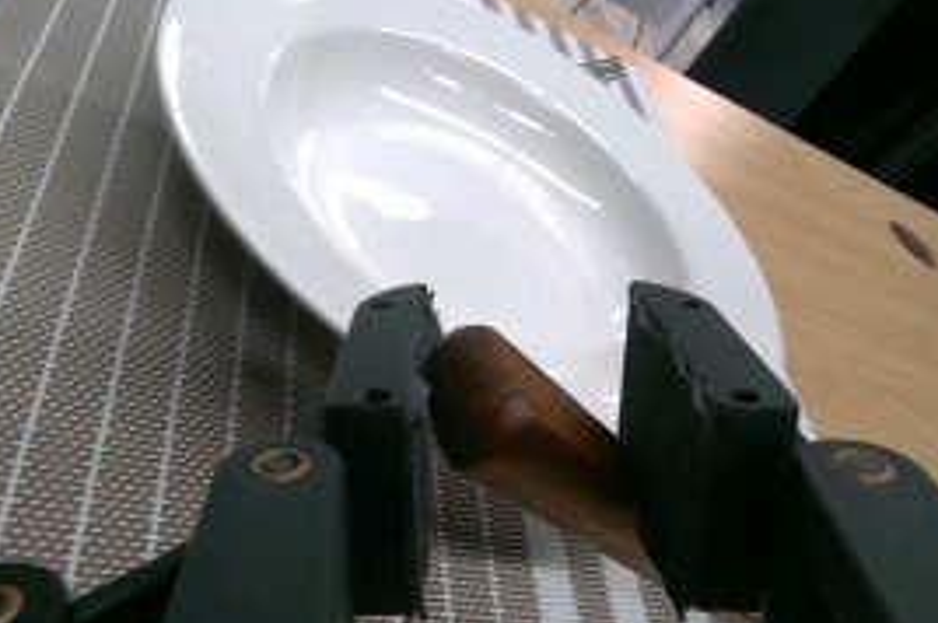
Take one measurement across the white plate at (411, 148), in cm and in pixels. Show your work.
Actual size ≈ 20.0 cm
Edge pixels: (160, 44), (783, 355)
Size in pixels = √((783 − 160)² + (355 − 44)²) = 696 px
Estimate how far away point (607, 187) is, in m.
0.293
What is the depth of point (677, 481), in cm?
8.8
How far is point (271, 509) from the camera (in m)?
0.068
